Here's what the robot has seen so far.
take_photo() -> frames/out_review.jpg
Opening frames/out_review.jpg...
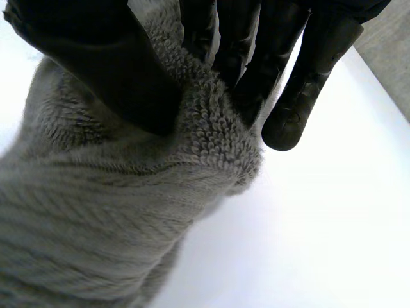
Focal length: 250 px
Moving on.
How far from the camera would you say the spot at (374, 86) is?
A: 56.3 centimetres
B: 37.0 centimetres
A
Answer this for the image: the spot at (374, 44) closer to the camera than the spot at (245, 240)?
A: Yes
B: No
B
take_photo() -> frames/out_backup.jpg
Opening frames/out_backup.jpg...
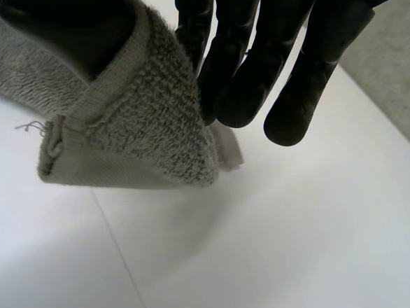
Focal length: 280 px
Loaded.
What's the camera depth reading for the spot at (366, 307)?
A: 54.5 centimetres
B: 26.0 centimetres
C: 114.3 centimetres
B
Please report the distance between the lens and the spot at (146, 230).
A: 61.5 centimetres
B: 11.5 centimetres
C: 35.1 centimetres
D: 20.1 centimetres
D
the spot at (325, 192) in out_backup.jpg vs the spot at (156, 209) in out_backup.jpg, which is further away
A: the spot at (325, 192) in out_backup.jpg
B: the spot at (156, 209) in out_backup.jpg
A
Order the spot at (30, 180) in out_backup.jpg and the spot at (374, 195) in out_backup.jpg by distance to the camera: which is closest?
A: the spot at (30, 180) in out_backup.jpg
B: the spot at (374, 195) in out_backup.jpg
A
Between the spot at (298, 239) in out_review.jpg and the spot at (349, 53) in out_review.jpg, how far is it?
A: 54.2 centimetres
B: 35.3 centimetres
A
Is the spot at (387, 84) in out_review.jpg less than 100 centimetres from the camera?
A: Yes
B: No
A
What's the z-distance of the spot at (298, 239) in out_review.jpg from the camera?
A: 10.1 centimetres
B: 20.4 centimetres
B
